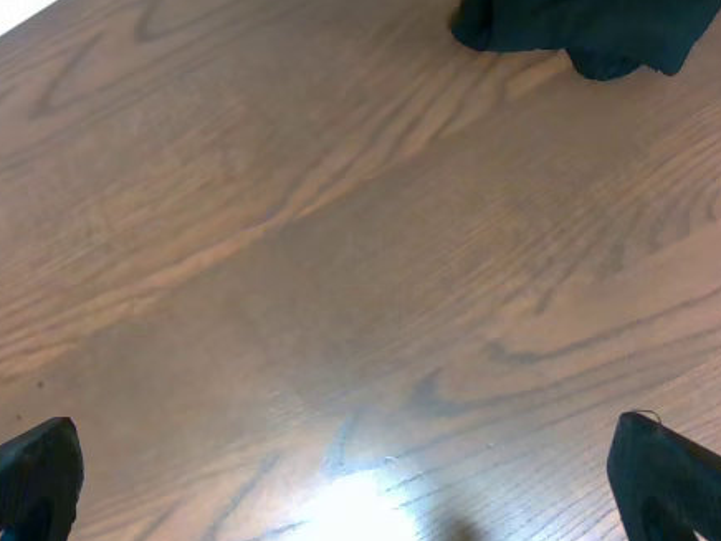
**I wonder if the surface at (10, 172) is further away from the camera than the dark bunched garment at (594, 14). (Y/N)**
Y

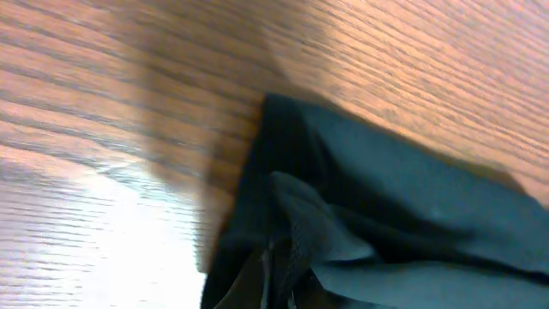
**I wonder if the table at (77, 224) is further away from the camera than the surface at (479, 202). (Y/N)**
N

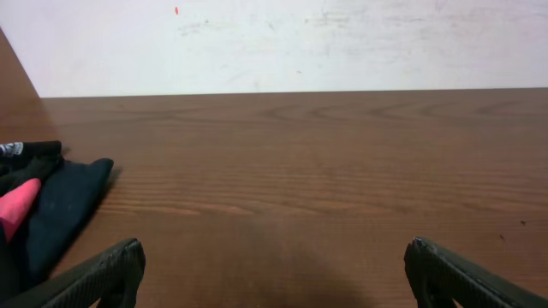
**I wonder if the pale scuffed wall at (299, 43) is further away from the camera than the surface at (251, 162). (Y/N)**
Y

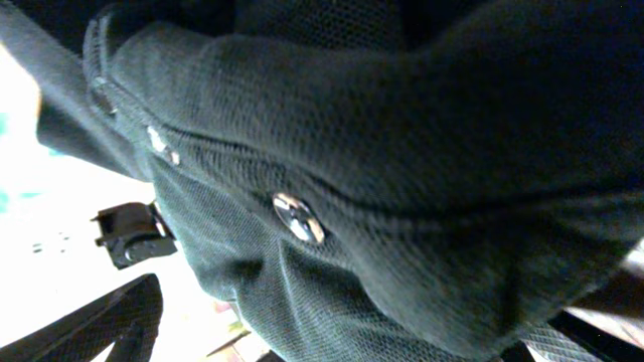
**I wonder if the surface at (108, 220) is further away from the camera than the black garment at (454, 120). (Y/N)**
Y

